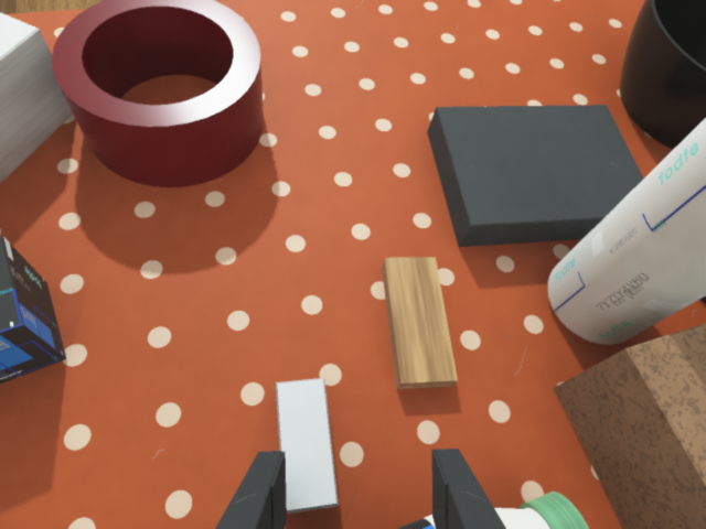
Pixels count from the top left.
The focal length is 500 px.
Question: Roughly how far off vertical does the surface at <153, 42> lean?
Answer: 0°.

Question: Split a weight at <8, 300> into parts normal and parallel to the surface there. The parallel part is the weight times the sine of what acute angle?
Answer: 1°.

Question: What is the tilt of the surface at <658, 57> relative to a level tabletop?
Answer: 82°.

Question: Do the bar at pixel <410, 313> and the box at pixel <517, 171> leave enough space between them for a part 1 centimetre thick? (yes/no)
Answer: Yes.

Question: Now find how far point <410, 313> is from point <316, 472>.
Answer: 9 centimetres.

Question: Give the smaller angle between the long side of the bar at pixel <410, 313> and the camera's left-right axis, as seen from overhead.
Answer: 85°.

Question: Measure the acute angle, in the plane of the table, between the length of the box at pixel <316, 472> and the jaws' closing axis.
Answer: 83°.

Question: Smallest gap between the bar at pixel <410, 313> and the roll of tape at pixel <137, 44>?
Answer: 10 centimetres.

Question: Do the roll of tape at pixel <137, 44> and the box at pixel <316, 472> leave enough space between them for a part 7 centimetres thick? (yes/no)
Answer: Yes.

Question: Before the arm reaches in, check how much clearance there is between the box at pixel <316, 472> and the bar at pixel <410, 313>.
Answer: 4 centimetres.

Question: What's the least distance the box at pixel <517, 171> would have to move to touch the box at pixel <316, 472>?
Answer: 11 centimetres.

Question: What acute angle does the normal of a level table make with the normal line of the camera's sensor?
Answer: 29°.

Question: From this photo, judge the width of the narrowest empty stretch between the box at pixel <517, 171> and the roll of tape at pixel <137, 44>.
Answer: 10 centimetres.

